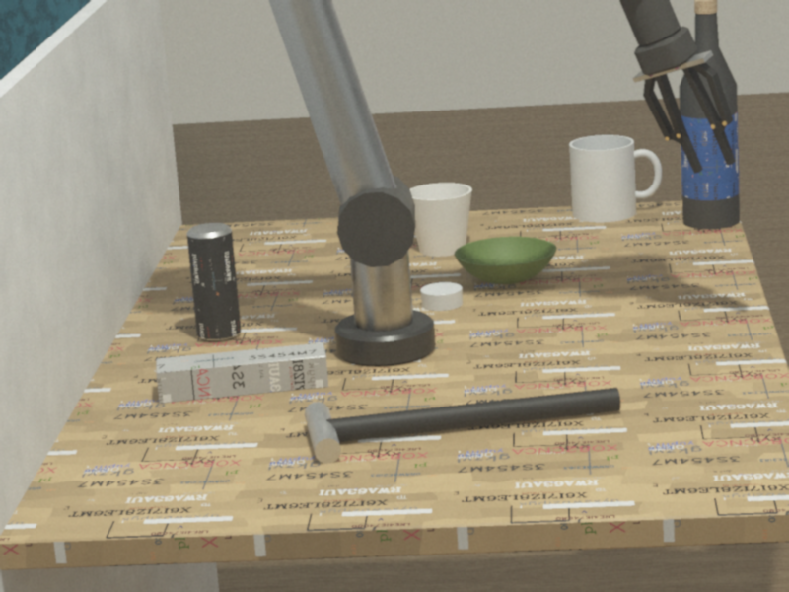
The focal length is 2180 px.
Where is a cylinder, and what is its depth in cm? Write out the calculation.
Location: (441, 296)
Edges: (421, 296), (462, 296)
Size in the image = 462 - 421 = 41 px
True size ~ 4.9 cm
Distance = focal length * true size / size in the image = 2180 * 4.9 / 41 = 260.5 cm
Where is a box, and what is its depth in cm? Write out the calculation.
Location: (242, 373)
Edges: (156, 381), (326, 364)
Size in the image = sqrt((326 - 156)**2 + (381 - 364)**2) = 171 px
True size ~ 18.6 cm
Distance = focal length * true size / size in the image = 2180 * 18.6 / 171 = 237.1 cm
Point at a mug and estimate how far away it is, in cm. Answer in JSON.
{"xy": [607, 178], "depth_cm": 293.7}
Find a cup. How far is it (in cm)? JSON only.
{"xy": [441, 217], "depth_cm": 282.8}
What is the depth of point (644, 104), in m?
7.061
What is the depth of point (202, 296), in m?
2.555
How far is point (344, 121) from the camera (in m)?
2.386
